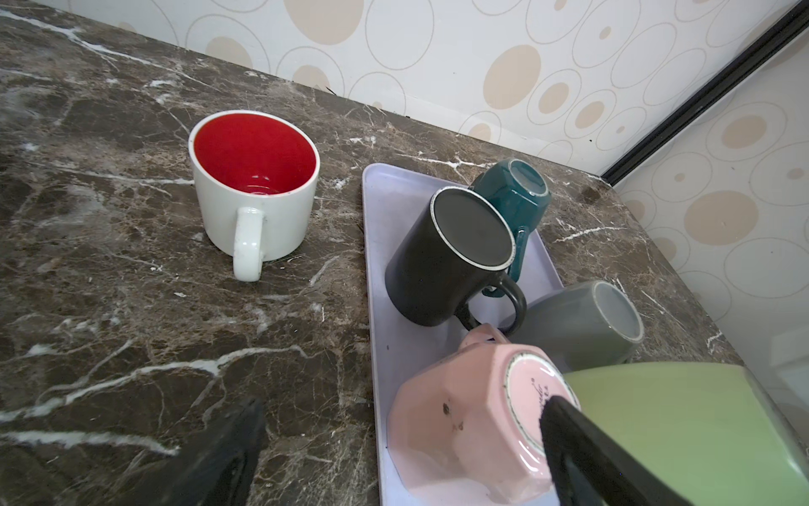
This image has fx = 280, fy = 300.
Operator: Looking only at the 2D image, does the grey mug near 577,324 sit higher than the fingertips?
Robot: Yes.
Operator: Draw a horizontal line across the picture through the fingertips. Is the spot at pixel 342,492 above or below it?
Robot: The spot at pixel 342,492 appears below the fingertips in the picture.
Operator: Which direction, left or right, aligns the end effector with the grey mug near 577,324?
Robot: That's right.
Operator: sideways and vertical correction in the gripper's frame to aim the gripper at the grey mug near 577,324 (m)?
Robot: Move 0.143 metres right and 0.060 metres down.
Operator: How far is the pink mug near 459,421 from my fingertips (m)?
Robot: Estimated at 0.063 metres.
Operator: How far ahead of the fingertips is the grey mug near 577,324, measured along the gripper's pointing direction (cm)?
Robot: The grey mug near 577,324 is 11.5 centimetres ahead.
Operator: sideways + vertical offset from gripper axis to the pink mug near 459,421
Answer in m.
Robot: The gripper should go 0.031 metres right and 0.046 metres down.
